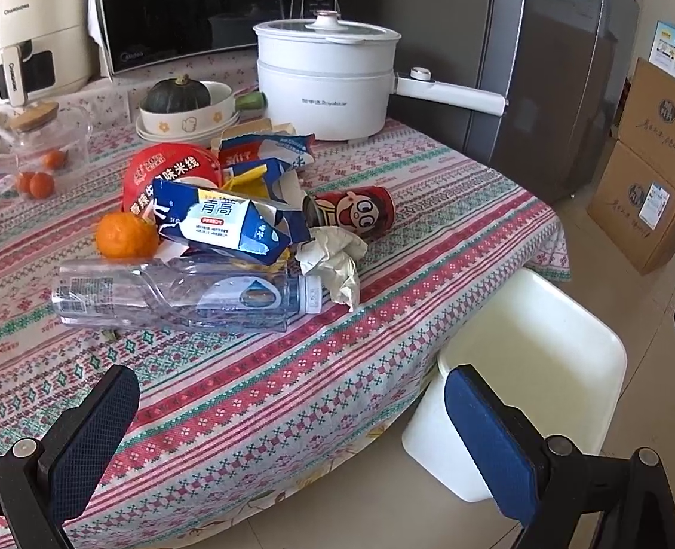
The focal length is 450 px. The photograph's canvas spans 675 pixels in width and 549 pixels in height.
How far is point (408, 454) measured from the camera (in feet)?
1.746

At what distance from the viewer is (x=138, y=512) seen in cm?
19.6

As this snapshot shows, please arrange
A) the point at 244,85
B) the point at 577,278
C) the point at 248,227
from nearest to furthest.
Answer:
the point at 248,227 → the point at 244,85 → the point at 577,278

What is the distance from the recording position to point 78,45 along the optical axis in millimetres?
474

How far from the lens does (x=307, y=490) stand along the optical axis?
18.96 inches

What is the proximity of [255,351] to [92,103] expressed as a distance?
568mm

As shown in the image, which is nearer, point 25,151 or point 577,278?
point 25,151

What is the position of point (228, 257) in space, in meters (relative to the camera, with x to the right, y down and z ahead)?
(-0.085, -0.013, 0.280)

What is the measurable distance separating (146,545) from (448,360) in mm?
349

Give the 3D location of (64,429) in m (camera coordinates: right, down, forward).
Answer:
(-0.057, 0.034, 0.058)

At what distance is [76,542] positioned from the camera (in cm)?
17.2

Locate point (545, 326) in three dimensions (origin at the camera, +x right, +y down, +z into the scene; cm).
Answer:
(29.7, 7.5, 46.4)

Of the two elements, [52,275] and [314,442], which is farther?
[52,275]

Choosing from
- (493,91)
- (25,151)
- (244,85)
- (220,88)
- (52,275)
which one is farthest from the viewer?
(244,85)

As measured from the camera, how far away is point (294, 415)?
0.844 ft

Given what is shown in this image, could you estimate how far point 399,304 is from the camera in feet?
1.095

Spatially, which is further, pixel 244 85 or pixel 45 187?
pixel 244 85

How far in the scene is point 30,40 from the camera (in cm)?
38.1

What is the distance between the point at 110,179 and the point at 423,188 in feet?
1.479

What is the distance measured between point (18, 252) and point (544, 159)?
1.078 metres

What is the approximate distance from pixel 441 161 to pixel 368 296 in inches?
12.59

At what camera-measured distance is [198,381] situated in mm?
265

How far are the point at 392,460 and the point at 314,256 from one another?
398mm
